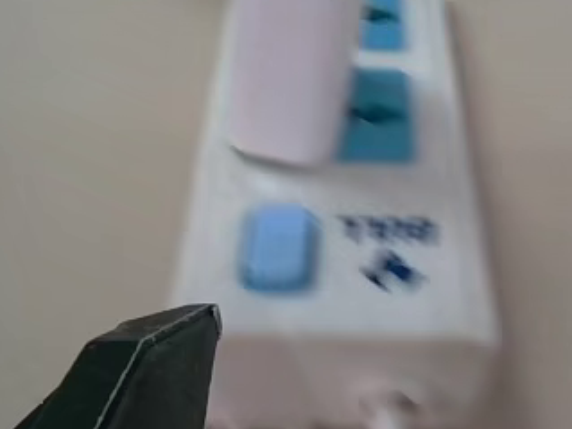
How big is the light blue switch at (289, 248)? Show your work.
True span: about 1.4 cm
Endpoints: (242, 245), (317, 251)
Span in the image = sqrt((317 - 242)^2 + (251 - 245)^2) = 75 px
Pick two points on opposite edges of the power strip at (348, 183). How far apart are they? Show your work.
True span: about 6.1 cm
Endpoints: (189, 210), (469, 163)
Span in the image = sqrt((469 - 189)^2 + (210 - 163)^2) = 284 px
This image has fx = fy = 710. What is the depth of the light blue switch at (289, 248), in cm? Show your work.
Distance from the camera = focal length * true span / span in the image = 710 * 1.4 / 75 = 13.3 cm
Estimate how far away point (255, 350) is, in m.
0.13
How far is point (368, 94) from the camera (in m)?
0.17
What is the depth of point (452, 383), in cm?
13.5
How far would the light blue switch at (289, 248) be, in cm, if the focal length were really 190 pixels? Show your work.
Distance from the camera = focal length * true span / span in the image = 190 * 1.4 / 75 = 3.5 cm
